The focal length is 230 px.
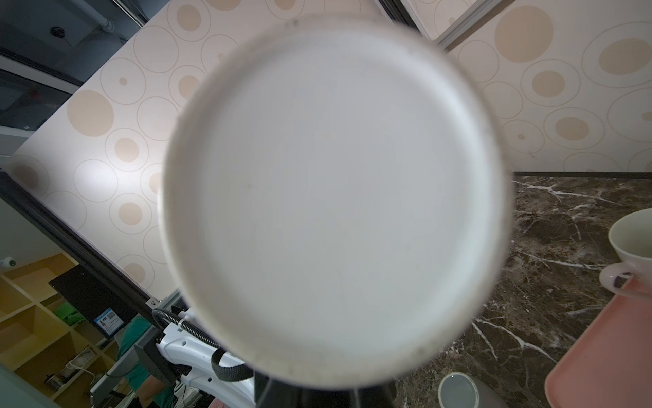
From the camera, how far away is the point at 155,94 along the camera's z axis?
0.584m

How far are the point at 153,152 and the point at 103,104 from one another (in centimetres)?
15.0

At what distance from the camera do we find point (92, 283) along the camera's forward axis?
682 mm

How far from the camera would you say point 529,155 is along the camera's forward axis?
62.8cm

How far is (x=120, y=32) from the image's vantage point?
175.5cm

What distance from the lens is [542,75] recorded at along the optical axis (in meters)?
0.477

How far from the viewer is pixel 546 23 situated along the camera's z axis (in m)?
0.417

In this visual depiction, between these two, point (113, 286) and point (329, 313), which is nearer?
point (329, 313)

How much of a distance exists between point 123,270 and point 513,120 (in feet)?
3.654

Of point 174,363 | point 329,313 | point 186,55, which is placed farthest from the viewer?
point 186,55

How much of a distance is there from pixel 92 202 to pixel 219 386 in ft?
1.937

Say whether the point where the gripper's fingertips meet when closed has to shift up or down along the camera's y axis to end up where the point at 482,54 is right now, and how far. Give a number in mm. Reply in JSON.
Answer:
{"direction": "up", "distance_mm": 380}

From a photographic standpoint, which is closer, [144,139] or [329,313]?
[329,313]

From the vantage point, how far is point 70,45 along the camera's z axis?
5.700ft

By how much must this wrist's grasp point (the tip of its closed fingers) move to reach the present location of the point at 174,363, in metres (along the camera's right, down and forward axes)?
(-0.214, 0.163, 0.227)

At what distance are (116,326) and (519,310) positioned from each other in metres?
1.059

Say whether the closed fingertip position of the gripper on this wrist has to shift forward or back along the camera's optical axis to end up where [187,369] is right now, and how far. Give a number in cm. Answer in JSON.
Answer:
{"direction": "forward", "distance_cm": 22.7}

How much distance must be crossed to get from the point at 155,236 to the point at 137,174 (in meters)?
0.160

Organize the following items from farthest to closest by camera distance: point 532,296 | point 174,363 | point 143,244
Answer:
point 143,244 > point 532,296 > point 174,363

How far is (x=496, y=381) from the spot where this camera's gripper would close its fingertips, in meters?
0.435

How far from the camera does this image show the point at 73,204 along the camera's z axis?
1.932 ft

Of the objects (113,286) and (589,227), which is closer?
(589,227)

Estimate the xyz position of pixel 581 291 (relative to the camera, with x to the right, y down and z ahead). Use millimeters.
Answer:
(411, 135, 365)

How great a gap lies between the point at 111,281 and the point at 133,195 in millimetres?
218

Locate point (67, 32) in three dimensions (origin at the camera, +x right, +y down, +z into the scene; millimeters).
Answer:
(-1952, -1196, 1719)

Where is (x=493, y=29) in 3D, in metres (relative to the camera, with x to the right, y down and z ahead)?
(0.360, -0.348, 0.490)

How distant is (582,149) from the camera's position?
510 mm
